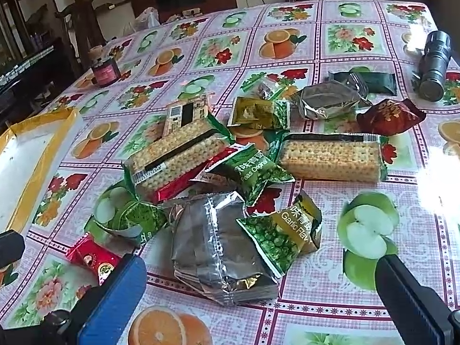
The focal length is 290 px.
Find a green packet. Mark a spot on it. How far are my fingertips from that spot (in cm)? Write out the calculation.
Where the fingertips would meet: pixel (262, 254), depth ~ 12.9 cm
Green packet: pixel (282, 234), depth ~ 18.6 cm
Forward = object depth - fingertip depth = 18.6 - 12.9 = 5.7 cm
Right of the fingertips ~ 1.4 cm
Down from the fingertips ~ 0.3 cm
Straight-line distance = sqrt(forward**2 + right**2 + down**2) = sqrt(5.7**2 + 1.4**2 + 0.3**2) = 5.9 cm
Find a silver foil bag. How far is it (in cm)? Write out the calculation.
Location: (215, 257)
Edges: (171, 257), (254, 244)
Apparent size = sqrt((254 - 171)**2 + (257 - 244)**2) = 84 px
Physical size ~ 5.7 cm
Depth = focal length * physical size / apparent size = 290 * 5.7 / 84 = 19.7 cm
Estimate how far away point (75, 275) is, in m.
0.209
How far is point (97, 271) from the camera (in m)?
0.192
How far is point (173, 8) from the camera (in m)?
2.288
